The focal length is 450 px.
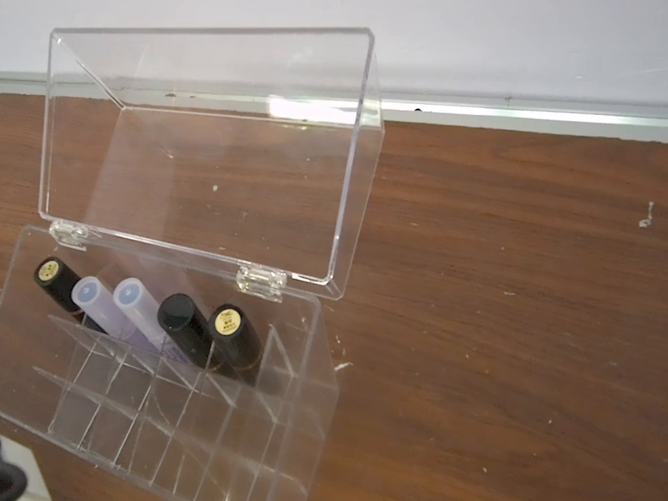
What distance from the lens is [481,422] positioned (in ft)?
0.861

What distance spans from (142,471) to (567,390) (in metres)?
0.244

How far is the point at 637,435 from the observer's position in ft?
0.845

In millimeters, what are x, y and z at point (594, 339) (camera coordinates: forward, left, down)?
(288, -140, 48)

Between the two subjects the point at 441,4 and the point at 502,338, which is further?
the point at 441,4

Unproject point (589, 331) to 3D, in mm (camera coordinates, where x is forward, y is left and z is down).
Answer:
(291, -139, 45)

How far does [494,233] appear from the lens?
0.333 metres

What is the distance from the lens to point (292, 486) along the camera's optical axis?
0.239 meters

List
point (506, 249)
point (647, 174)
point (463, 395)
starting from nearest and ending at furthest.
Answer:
point (463, 395) → point (506, 249) → point (647, 174)

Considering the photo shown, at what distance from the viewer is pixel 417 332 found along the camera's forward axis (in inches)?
11.60

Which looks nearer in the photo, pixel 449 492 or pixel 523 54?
pixel 449 492

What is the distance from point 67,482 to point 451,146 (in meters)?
0.353

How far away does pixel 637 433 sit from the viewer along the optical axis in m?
0.258

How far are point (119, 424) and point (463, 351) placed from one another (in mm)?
218

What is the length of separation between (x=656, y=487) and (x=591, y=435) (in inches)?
1.19

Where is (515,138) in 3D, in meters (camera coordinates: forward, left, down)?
(0.379, -0.127, -0.075)

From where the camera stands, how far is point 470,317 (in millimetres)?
299

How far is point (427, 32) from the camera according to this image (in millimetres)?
372

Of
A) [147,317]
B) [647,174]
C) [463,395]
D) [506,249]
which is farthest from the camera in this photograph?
[647,174]

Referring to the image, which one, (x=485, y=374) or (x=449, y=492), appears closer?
(x=449, y=492)

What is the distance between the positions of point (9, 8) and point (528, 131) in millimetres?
517

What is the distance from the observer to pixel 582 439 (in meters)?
0.257

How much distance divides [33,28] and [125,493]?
47.2cm
